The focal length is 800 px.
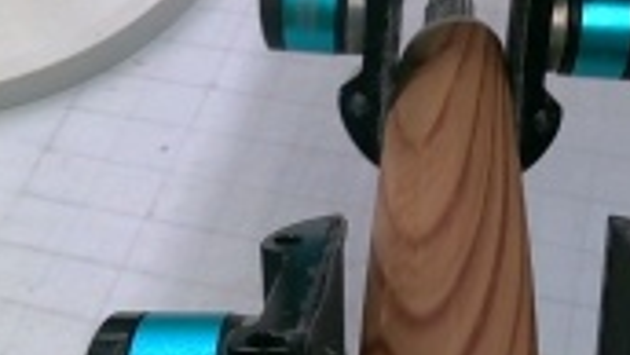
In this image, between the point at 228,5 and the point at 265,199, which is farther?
the point at 228,5

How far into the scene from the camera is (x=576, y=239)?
0.245 m

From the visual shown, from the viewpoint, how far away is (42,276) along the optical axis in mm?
265

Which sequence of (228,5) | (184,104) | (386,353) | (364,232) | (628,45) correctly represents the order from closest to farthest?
(386,353) → (628,45) → (364,232) → (184,104) → (228,5)

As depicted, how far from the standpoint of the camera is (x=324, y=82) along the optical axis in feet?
0.974

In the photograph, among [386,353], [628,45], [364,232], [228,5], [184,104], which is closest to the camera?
[386,353]

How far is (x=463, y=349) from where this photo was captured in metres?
0.081

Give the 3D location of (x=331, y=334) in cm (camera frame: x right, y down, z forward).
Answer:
(0.2, 1.8, 8.9)

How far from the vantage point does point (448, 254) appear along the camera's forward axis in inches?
3.47

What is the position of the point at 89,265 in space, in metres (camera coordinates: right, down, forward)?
(-0.072, 0.029, 0.265)

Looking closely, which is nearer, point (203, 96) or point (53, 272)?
point (53, 272)

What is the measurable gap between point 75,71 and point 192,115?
4.9 centimetres

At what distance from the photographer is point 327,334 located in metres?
0.087

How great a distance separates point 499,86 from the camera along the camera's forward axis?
0.132 meters

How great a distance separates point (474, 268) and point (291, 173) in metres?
0.191

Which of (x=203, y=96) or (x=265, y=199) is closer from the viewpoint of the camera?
(x=265, y=199)

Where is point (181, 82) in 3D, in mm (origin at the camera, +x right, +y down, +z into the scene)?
(-49, -35, 306)

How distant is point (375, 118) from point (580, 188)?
0.140 m

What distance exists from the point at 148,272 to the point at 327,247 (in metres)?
0.176

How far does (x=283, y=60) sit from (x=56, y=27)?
0.282ft

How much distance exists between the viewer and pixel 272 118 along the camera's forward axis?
0.953 feet

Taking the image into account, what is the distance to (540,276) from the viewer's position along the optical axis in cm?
24.0

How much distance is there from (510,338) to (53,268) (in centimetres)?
21.3
